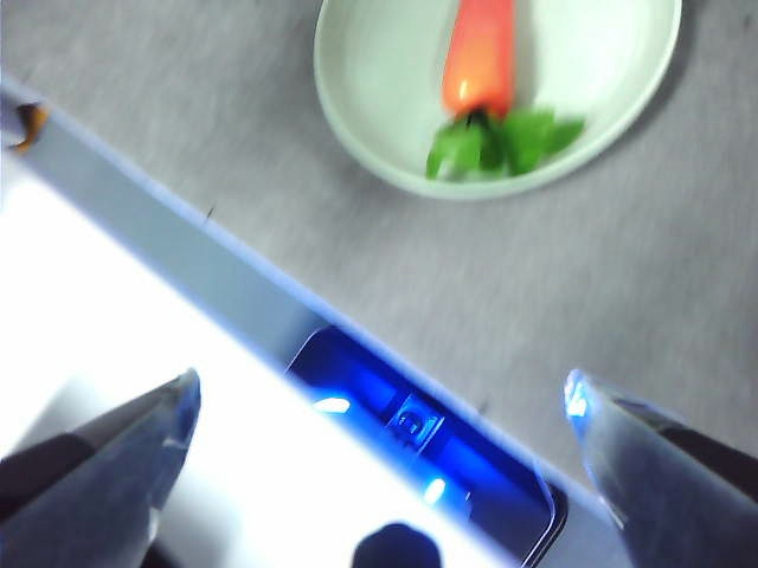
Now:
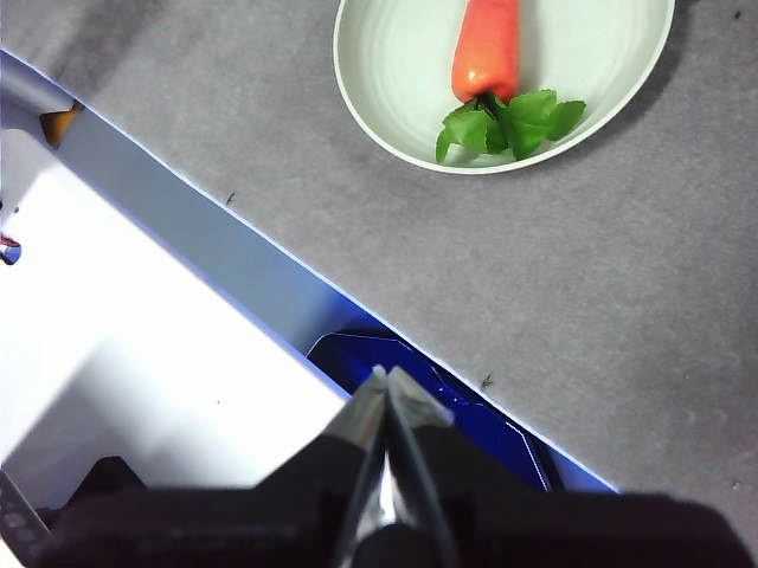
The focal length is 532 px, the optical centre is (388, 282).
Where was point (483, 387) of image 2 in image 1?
[482, 412]
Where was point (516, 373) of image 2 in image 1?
[516, 400]
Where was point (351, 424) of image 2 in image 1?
on the gripper
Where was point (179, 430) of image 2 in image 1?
hidden
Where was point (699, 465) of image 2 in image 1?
hidden
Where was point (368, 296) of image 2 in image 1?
[359, 318]
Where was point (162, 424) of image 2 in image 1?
hidden
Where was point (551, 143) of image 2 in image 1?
[549, 158]
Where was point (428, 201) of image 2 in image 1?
[419, 217]
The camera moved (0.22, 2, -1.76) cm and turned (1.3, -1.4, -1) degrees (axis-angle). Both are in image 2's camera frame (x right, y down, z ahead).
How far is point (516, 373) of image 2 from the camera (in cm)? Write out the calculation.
Same point in image 1: (516, 400)
Lens distortion: small
With the camera's turn undone = (516, 400) rotated by (-1.3, 1.4, 1) degrees = (528, 416)
Disparity in y = 416 - 373 = 43 px
Pixels from centre = 416 - 282 = 134 px
Depth = (focal length * move down - pixels from centre * move ahead) / disparity = (532 * 2 - 134 * (-1.76)) / 43 = (1064 - (-235.84)) / 43 = 1299.84 / 43 = 30.2 cm
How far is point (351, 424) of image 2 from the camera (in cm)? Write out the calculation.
Same point in image 1: it moves with the camera, so can't triangulate
Depth: about 10.1 cm
